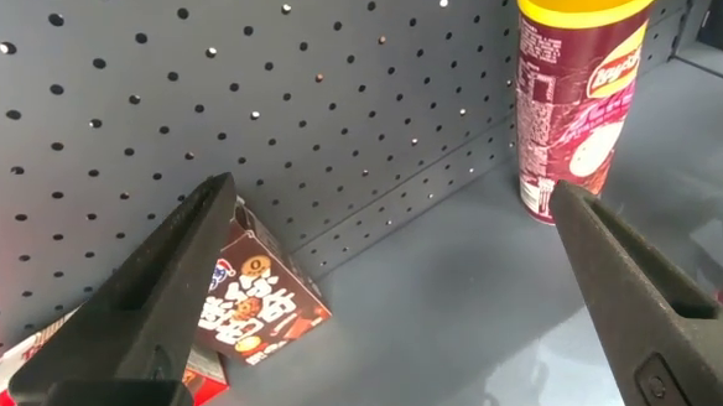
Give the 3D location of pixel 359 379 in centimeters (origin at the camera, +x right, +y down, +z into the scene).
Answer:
(-0.1, 14.6, 33.4)

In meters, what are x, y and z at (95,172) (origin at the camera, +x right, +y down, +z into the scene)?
(-0.163, -0.019, 0.249)

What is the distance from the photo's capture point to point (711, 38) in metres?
0.446

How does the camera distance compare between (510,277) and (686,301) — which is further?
(510,277)

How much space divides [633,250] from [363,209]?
11.34 inches

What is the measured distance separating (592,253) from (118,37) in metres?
0.238

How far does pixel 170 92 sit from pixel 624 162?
1.308 feet

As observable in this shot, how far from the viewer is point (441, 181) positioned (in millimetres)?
397

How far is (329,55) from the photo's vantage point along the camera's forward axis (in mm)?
272

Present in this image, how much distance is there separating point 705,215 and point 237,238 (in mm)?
377

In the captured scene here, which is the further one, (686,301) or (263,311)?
(263,311)

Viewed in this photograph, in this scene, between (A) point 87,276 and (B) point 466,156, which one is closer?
(A) point 87,276

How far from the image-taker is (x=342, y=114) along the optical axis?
0.999 ft

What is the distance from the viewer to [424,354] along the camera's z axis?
332 millimetres

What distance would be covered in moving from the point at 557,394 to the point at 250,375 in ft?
0.835

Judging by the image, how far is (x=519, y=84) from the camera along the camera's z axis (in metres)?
0.279

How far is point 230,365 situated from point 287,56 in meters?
0.282

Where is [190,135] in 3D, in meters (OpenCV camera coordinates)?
(-0.111, -0.044, 0.264)

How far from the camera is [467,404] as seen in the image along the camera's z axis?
0.300 m

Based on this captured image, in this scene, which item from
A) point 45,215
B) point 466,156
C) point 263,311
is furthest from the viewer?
point 466,156

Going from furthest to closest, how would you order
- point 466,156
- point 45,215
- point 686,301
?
1. point 466,156
2. point 45,215
3. point 686,301

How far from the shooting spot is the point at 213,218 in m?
0.110

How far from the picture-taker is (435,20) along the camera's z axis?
28.9cm
